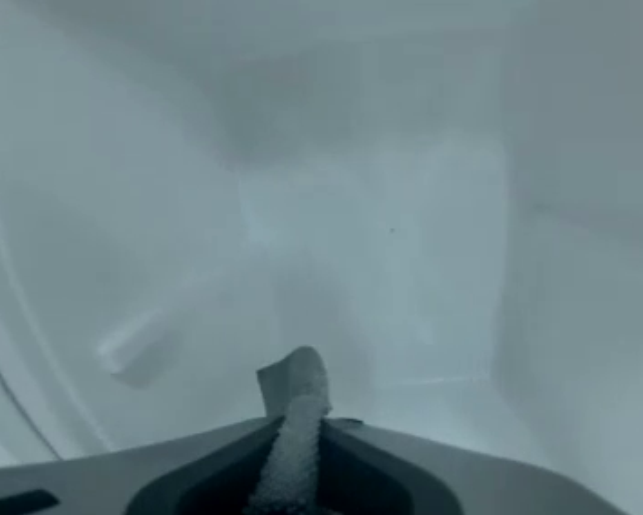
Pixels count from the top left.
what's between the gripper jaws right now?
a pale, rough-textured strip
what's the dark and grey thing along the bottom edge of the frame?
the gripper
What's the depth to the spot at <296, 485>, in centimetres?
roughly 6.7 centimeters
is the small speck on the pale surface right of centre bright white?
No, the speck is dark.
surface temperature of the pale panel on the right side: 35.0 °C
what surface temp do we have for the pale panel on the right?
The pale panel on the right is at 35.0 °C.
